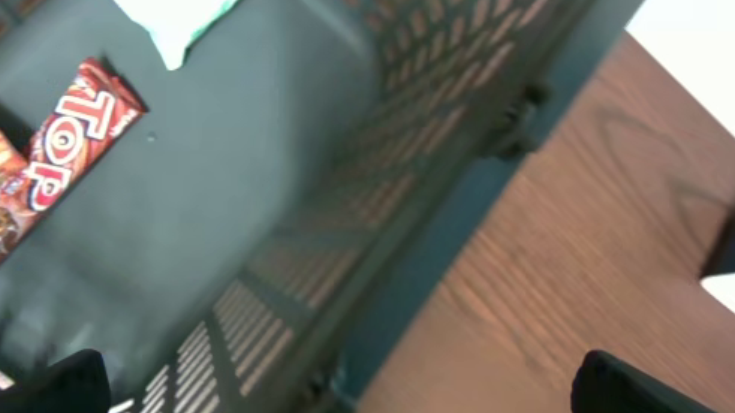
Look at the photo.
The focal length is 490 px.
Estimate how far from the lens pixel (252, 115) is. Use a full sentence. In this image, the depth of pixel (252, 115) is roughly 343 mm.
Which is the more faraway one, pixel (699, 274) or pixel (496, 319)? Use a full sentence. Seen from the camera, of pixel (699, 274) and pixel (496, 319) the further one is pixel (699, 274).
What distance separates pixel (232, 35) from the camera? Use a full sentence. The depth at pixel (232, 35) is 347 mm.
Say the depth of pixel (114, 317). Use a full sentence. Measured from the camera, pixel (114, 317) is 295 mm away.
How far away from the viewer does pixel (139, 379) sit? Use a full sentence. Looking through the camera, pixel (139, 379) is about 293 mm away.
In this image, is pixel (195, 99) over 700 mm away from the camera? nope
